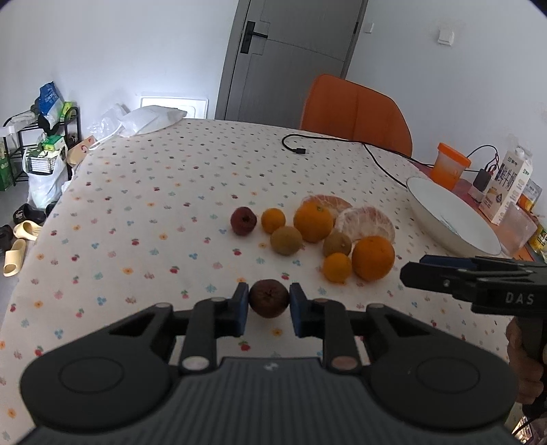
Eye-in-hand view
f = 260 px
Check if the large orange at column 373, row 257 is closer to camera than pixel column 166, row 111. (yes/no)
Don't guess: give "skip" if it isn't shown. yes
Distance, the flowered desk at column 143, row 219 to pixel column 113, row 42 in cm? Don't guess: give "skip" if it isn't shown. The flowered desk at column 143, row 219 and pixel column 113, row 42 sit about 170.0 cm from each other.
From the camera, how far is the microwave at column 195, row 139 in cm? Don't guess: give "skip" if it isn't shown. skip
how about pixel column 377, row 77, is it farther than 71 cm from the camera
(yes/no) yes
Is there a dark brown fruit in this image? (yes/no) yes
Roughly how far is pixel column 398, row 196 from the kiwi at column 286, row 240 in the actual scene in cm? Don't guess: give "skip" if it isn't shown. A straight line from pixel column 398, row 196 to the kiwi at column 286, row 240 would be 29.1 cm long.
